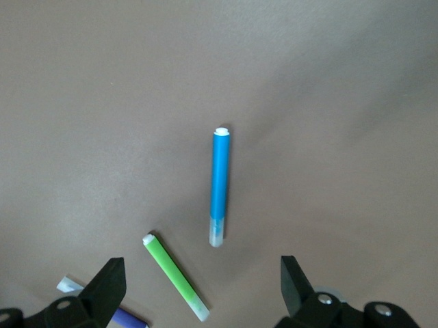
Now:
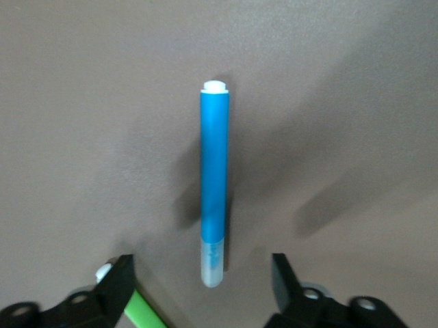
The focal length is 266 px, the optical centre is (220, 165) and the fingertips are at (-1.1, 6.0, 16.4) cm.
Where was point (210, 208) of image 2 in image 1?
[216, 199]
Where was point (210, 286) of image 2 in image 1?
[214, 246]
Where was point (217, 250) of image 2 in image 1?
[220, 224]
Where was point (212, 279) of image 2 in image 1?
[216, 242]
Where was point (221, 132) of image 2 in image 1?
[224, 157]
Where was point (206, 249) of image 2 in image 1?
[213, 222]
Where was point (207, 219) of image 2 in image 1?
[214, 206]
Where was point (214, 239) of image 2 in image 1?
[218, 217]
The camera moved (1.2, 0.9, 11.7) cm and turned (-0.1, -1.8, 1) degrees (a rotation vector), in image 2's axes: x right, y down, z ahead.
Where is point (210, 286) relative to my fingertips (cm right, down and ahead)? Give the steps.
Match in image 1: (214, 246)
Lens distortion: small
Without the rotation = (214, 246) rotated by (0.1, 1.8, -1) degrees = (224, 246)
Parallax in y = 246 − 286 = -40 px
Pixels from centre = 246 − 165 = 81 px
Depth = (focal length × move down − pixels from centre × move ahead) ÷ parallax = (266 × 0.9 − 81 × 11.7) ÷ (-40) = (239.4 − 947.7) ÷ (-40) = -708.3 ÷ (-40) = 17.7 cm
Right of the camera ≈ -0.7 cm
Down from the camera ≈ 8.2 cm
From the fingertips = (right, down, depth) − fingertips = (-0.7, 8.2, 17.7) − (-1.1, 6.0, 16.4) = (0.4, 2.2, 1.3) cm
Between the fingers? no
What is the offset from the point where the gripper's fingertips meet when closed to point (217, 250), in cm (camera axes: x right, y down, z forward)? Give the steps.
Match in image 1: (220, 224)
Lens distortion: small
Without the rotation = (220, 224) rotated by (0.1, 1.8, -1) degrees = (229, 223)
Parallax in y = 223 − 250 = -27 px
Pixels from centre = 223 − 165 = 58 px
Depth = (focal length × move down − pixels from centre × move ahead) ÷ parallax = (266 × 0.9 − 58 × 11.7) ÷ (-27) = (239.4 − 678.6) ÷ (-27) = -439.2 ÷ (-27) = 16.3 cm
Right of the camera = (x − centre x) × depth ÷ focal length = (217 − 220) × 16.3 ÷ 266 = -0.2 cm
Down from the camera = (y − centre y) × depth ÷ focal length = (250 − 165) × 16.3 ÷ 266 = 5.2 cm
From the fingertips = (right, down, depth) − fingertips = (-0.2, 5.2, 16.3) − (-1.1, 6.0, 16.4) = (0.9, -0.8, -0.1) cm
Between the fingers? yes
